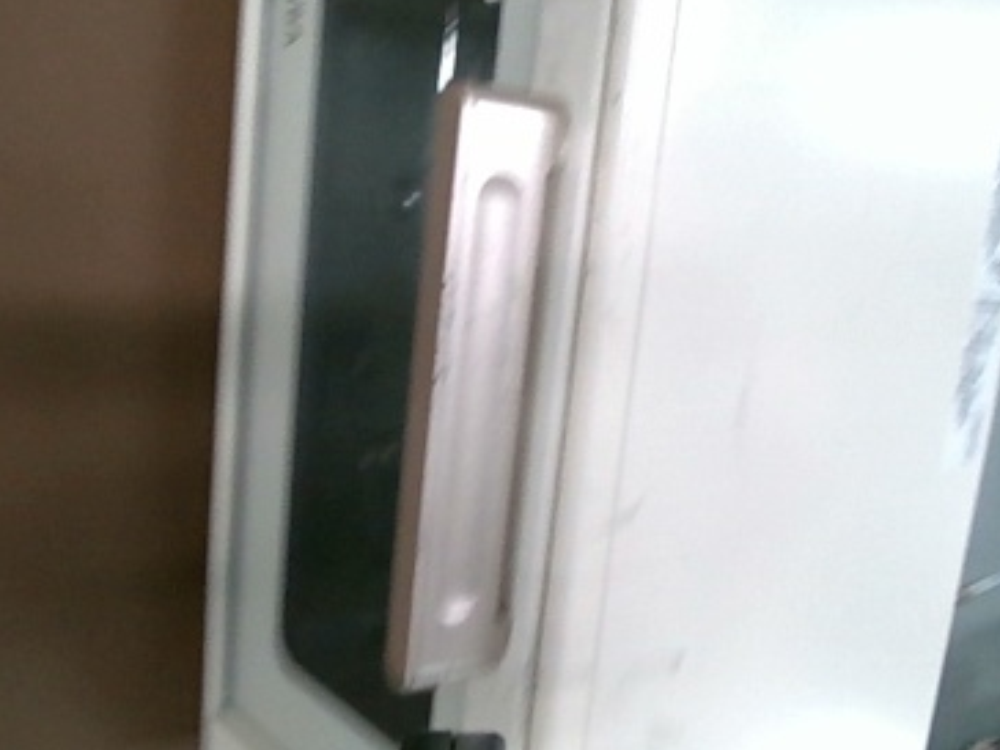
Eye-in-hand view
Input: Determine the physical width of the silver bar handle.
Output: 2.6 cm
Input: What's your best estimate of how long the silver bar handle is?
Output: 13.3 cm
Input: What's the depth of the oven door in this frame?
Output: 31.4 cm
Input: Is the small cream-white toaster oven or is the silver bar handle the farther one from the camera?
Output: the small cream-white toaster oven
